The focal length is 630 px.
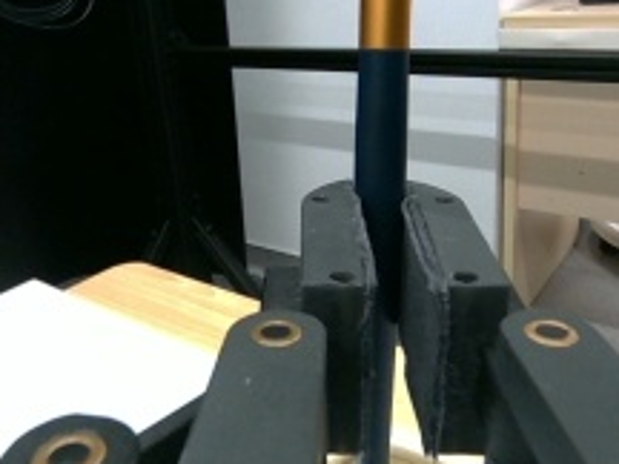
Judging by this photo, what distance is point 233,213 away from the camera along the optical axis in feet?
4.92

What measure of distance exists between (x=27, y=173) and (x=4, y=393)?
1067 millimetres

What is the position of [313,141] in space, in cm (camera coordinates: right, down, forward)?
(1.3, -23.8, 162.8)

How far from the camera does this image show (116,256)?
1582 mm

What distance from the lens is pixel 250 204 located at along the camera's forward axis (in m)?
1.86

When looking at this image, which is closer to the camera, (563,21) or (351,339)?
(351,339)

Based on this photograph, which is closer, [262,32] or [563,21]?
[563,21]

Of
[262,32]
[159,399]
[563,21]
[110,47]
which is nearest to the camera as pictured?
[159,399]

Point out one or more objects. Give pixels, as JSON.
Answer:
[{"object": "upright brush handle", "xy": [382, 124]}]

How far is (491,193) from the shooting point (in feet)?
4.51

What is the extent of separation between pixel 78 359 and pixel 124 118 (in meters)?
1.18

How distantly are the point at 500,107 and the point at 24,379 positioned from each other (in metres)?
1.11

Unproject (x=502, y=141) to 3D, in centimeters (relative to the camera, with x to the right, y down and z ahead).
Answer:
(41.5, -19.4, 131.5)

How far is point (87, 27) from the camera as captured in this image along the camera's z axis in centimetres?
140.4

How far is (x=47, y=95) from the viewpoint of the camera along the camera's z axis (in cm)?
136.7

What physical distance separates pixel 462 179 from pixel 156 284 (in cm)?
98.3

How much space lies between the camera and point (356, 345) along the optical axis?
77 mm

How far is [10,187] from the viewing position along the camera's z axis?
133.5 cm
